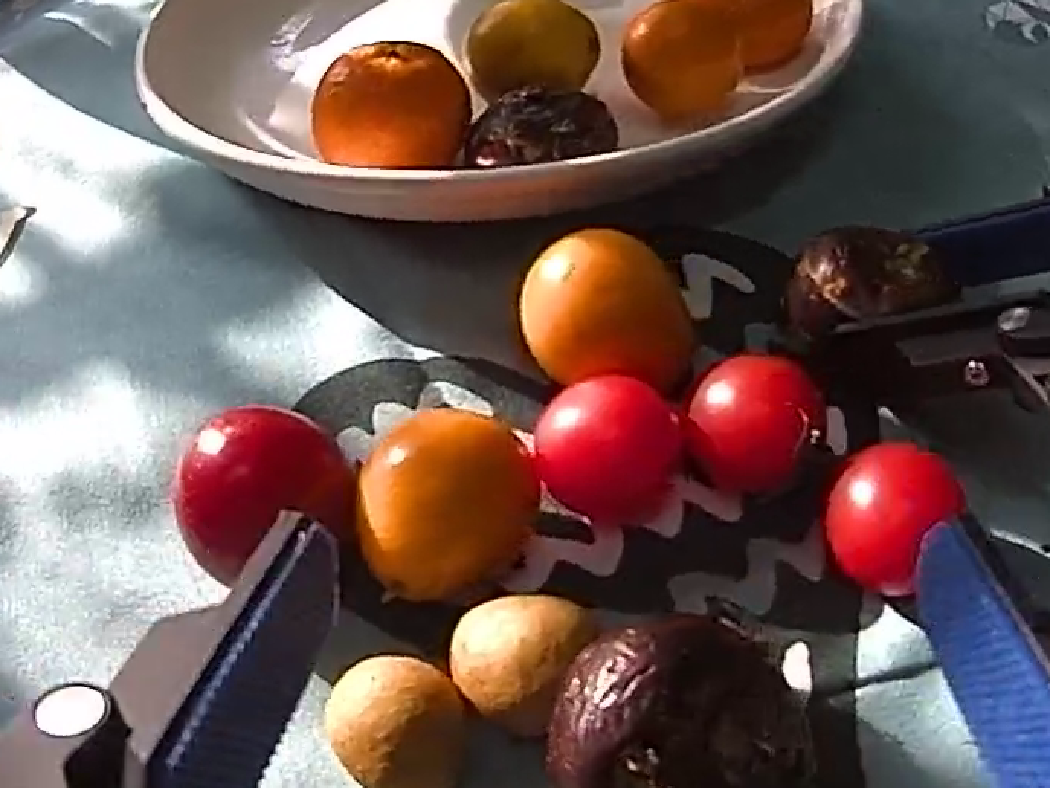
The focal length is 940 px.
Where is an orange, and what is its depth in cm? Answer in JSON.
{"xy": [391, 103], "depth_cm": 24.5}
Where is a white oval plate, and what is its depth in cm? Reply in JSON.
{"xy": [229, 61], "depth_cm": 31.8}
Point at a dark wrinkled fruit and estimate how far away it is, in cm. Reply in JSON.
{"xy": [679, 736], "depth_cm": 13.3}
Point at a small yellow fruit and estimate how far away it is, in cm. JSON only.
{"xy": [510, 654], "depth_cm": 15.3}
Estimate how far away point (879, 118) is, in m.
0.30
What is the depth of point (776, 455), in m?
0.19
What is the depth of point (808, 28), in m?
0.31
